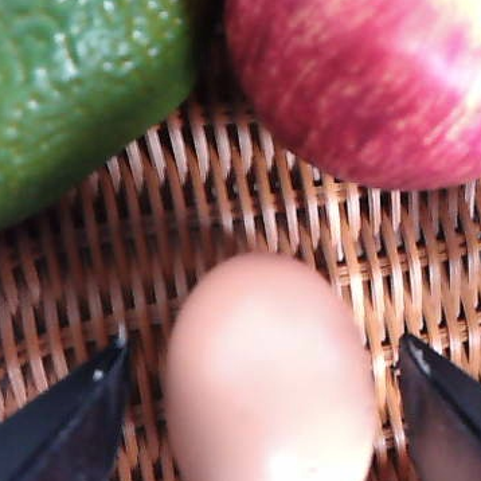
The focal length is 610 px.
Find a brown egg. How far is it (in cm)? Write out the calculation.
Position in the image: (270, 378)
Edge pixels: (165, 392), (372, 392)
Apparent size = 372 − 165 = 207 px
Actual size ≈ 4.2 cm
Depth = focal length × actual size / apparent size = 610 × 4.2 / 207 = 12.4 cm
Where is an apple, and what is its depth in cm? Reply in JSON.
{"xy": [419, 31], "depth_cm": 8.0}
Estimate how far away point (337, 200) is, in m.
0.151
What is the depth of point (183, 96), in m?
0.120
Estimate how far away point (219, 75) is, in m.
0.145
